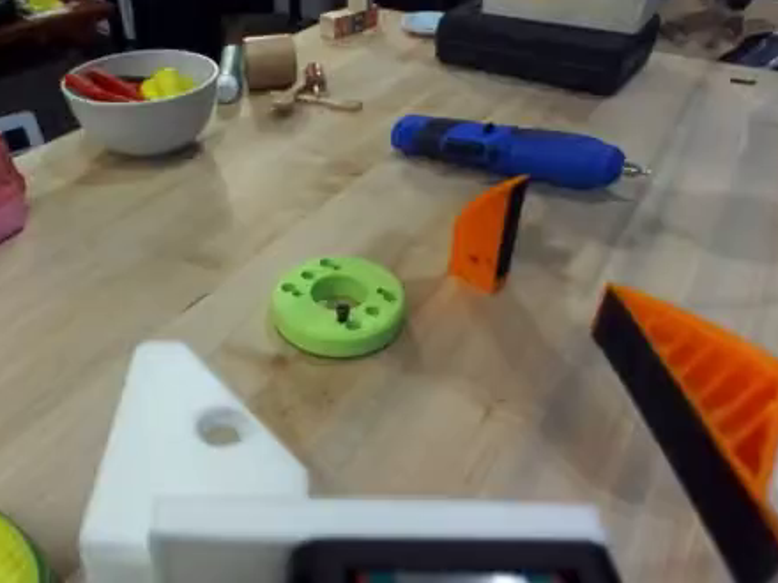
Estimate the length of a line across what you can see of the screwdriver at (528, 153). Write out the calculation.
Physical size ≈ 23.5 cm
Edges: (394, 131), (650, 173)
Size in the image = √((650 - 394)² + (173 - 131)²) = 259 px
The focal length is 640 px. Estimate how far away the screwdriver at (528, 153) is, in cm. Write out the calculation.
Depth = focal length × physical size / size in the image = 640 × 23.5 / 259 = 58.1 cm
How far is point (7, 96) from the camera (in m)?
3.132
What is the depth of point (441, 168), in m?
0.611
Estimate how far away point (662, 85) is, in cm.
76.1
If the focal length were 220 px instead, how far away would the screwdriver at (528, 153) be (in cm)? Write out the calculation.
Depth = focal length × physical size / size in the image = 220 × 23.5 / 259 = 20.0 cm
